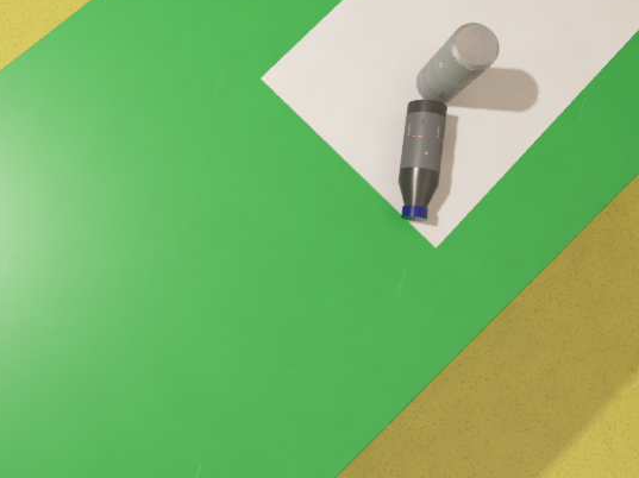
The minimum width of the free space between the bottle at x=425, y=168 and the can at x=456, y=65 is 11 millimetres.
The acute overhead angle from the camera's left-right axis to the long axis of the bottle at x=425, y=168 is 82°.
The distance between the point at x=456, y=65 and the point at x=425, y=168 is 122 millimetres.
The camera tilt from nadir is 11°.
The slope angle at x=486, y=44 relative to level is 0°.
